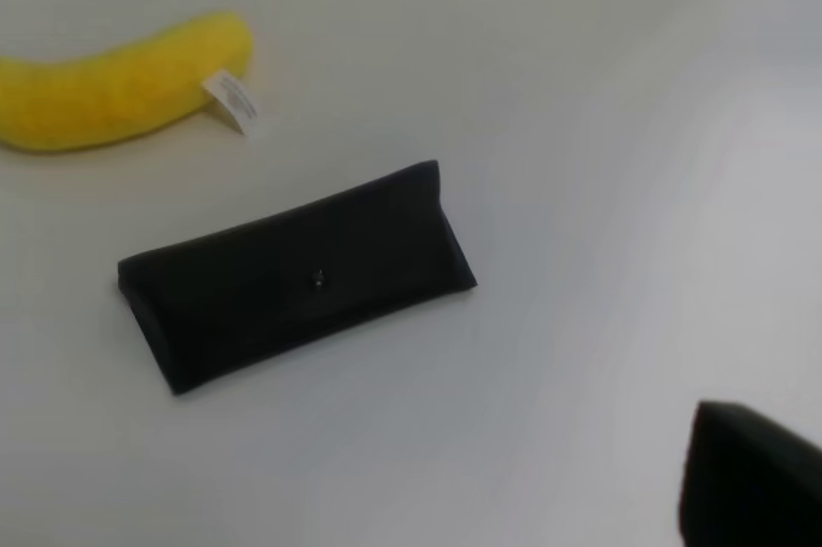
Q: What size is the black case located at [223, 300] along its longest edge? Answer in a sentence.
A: Judging from the image, the black case located at [223, 300] is about 6.3 inches long.
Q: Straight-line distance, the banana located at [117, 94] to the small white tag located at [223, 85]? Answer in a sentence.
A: Between the banana located at [117, 94] and the small white tag located at [223, 85], the distance is 2.3 inches.
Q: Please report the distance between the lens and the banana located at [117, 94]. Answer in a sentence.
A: The estimated depth of the banana located at [117, 94] from the camera is 18.1 inches.
